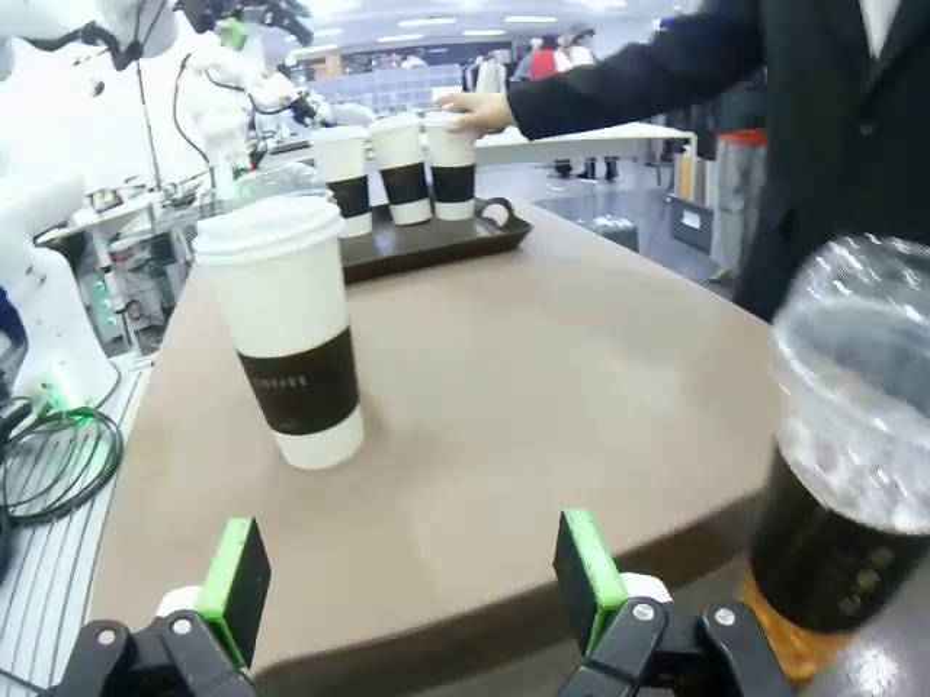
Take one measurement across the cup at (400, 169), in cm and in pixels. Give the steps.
Real size: about 6.6 cm
Edges: (381, 173), (423, 166)
Apparent size = sqrt((423 - 381)^2 + (173 - 166)^2) = 43 px
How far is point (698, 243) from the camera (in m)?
3.17
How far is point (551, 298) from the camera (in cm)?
54.7
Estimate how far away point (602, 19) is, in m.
5.34
